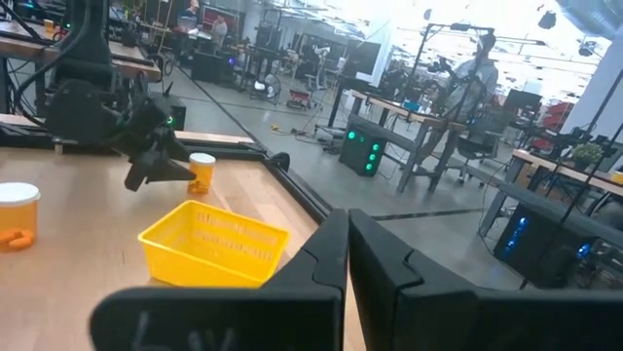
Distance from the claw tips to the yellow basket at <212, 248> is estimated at 0.370 m.
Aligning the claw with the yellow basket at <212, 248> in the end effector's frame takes 0.147 m to the left and 0.195 m down.
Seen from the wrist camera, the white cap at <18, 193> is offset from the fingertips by 0.332 m to the left.
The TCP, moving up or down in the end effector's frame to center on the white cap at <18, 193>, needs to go 0.084 m down.
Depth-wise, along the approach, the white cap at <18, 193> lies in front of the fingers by 0.216 m.
